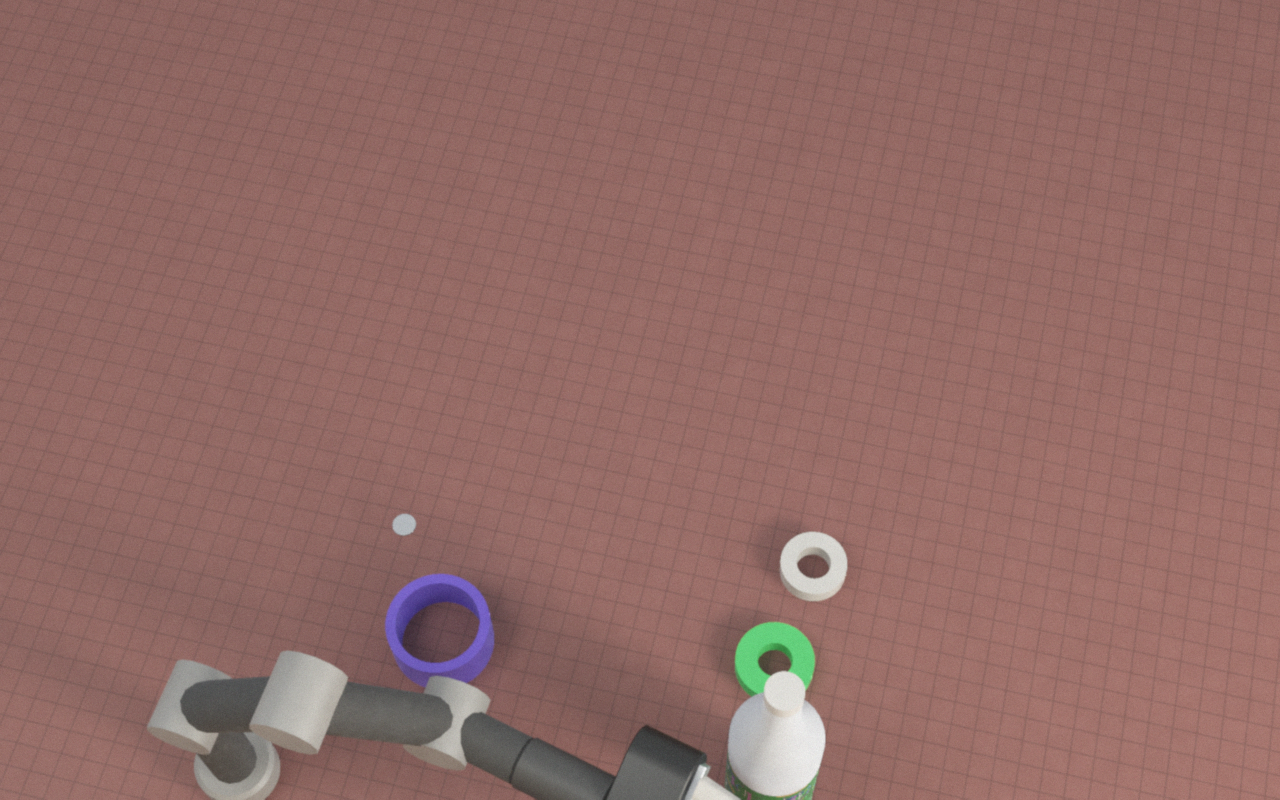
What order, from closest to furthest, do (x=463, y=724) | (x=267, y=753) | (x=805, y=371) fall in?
(x=463, y=724), (x=267, y=753), (x=805, y=371)

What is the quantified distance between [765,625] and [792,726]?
0.290 meters

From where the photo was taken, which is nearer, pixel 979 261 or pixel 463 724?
pixel 463 724

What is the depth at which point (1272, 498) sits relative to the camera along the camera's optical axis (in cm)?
176.9

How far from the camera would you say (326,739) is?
1678 millimetres

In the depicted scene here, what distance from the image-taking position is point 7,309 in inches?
74.24

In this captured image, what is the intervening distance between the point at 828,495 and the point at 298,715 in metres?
0.623

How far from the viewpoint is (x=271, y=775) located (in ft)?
5.363

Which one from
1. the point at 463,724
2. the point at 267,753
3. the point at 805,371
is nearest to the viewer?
the point at 463,724

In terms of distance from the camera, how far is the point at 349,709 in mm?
1386

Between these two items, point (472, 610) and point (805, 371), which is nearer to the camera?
point (472, 610)

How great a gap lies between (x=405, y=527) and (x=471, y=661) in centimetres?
16.9

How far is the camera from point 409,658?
1661mm

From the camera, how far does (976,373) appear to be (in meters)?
1.835

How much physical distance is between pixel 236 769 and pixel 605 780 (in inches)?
13.74

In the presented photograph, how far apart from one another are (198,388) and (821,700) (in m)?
0.680

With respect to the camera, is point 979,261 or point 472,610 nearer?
point 472,610

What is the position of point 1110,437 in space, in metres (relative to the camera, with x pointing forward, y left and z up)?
(1.801, -0.453, -0.036)

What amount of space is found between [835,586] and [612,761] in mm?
259

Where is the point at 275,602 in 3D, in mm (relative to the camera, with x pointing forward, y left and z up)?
(1738, 339, -188)

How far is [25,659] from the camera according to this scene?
1.717 meters

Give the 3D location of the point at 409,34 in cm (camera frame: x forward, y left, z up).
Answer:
(203.5, 25.1, 39.8)

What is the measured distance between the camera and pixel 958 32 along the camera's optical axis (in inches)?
79.68
